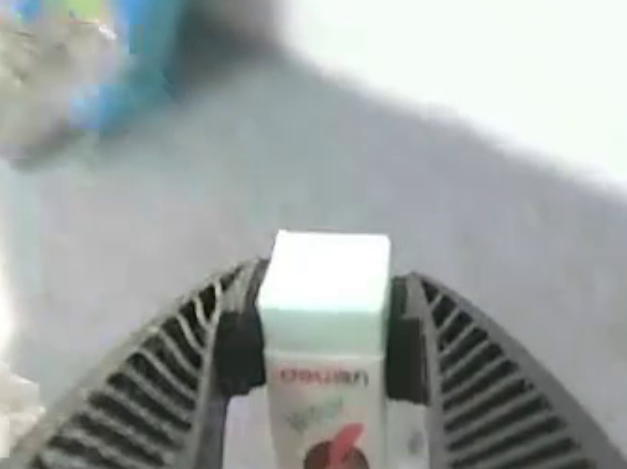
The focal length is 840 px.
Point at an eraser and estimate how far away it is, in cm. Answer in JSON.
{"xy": [324, 415], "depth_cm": 12.5}
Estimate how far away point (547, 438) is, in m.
0.09
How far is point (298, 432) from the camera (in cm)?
12.7
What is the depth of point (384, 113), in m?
0.63
